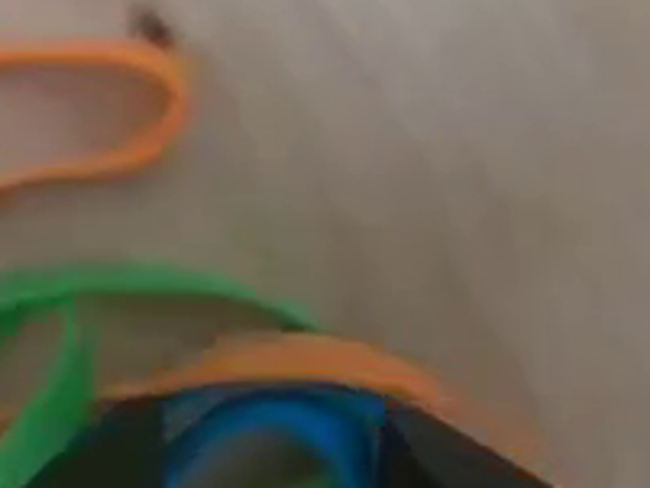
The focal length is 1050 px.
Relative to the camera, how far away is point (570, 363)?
0.12 m

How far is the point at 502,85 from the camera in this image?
0.12 metres

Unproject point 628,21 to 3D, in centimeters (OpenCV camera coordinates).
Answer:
(3.1, -2.3, 11.6)

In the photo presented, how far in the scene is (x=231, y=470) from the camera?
0.384 ft

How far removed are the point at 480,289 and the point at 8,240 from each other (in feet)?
0.17

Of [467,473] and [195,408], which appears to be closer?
[467,473]

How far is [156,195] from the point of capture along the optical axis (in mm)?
113

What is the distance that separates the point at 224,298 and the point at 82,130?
0.02 meters

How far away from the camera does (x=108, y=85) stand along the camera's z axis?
0.362 ft

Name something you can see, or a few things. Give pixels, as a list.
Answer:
- blue band [282,447]

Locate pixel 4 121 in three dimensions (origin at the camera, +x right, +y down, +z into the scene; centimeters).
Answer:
(-3.5, -1.3, 10.9)

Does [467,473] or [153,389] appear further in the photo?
[153,389]

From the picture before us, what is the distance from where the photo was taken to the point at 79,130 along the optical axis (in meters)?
0.11

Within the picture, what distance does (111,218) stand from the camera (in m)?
0.11

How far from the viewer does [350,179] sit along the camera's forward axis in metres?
0.12

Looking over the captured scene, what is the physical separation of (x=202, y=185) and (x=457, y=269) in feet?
0.10

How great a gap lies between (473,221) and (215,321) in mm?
30

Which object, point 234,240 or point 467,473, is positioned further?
point 234,240
